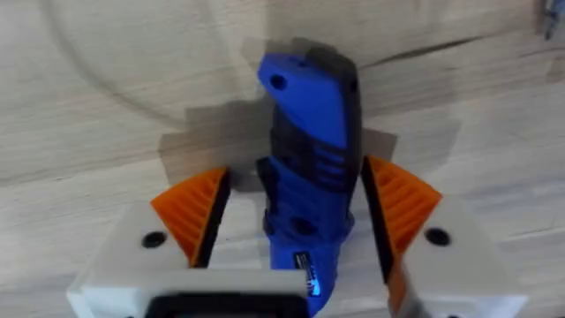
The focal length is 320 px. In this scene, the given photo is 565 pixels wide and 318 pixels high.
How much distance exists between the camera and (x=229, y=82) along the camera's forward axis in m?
0.17

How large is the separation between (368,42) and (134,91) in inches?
4.79

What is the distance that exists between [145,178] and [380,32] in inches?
6.29

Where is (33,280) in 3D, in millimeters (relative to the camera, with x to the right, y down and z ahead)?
(-202, 101, 257)

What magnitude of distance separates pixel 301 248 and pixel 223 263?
0.309 feet

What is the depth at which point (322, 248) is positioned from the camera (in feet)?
0.67

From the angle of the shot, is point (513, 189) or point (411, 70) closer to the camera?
point (411, 70)

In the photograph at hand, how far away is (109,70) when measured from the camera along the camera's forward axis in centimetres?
15.9

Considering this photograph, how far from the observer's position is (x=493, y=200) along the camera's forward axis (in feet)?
0.78

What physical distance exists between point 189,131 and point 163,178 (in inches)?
1.61

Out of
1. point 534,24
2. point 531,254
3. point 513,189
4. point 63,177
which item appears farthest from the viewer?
point 531,254

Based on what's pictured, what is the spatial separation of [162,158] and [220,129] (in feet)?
0.14

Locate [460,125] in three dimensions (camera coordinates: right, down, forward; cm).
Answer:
(10.5, -1.7, 19.5)

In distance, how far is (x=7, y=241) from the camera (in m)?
0.23

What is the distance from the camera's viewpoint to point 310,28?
154 millimetres

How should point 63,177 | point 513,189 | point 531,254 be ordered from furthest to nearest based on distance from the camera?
point 531,254, point 513,189, point 63,177

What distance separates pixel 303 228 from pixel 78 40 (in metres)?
0.14

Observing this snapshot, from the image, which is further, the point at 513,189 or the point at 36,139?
the point at 513,189

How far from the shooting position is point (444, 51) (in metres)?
0.17

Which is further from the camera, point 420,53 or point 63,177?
point 63,177

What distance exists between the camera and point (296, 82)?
0.14m

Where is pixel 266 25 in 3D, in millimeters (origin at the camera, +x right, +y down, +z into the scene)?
(-9, -61, 152)

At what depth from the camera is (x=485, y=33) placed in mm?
162
